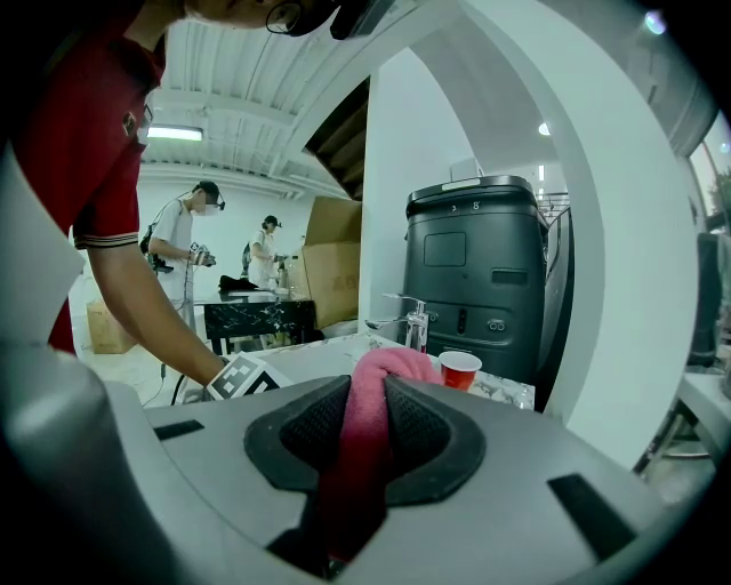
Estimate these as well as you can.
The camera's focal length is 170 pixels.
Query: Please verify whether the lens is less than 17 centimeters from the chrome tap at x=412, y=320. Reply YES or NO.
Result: NO
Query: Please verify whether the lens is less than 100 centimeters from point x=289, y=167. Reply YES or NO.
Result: NO
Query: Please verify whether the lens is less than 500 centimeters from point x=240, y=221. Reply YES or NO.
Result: YES
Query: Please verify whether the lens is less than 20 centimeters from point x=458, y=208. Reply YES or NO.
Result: NO
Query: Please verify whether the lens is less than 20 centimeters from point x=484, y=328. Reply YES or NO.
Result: NO
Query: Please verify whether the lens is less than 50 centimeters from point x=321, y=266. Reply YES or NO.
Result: NO
